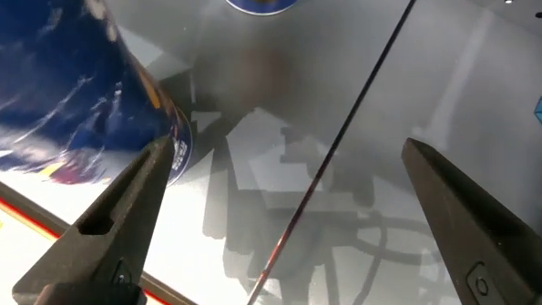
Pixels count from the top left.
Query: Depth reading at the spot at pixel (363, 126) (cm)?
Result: 21.3 cm
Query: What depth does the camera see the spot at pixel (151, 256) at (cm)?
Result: 17.7 cm
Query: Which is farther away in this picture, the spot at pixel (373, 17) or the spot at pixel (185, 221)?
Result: the spot at pixel (373, 17)
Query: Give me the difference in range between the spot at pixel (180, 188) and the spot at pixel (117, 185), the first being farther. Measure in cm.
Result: 10.2 cm
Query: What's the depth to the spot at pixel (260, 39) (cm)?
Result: 22.4 cm
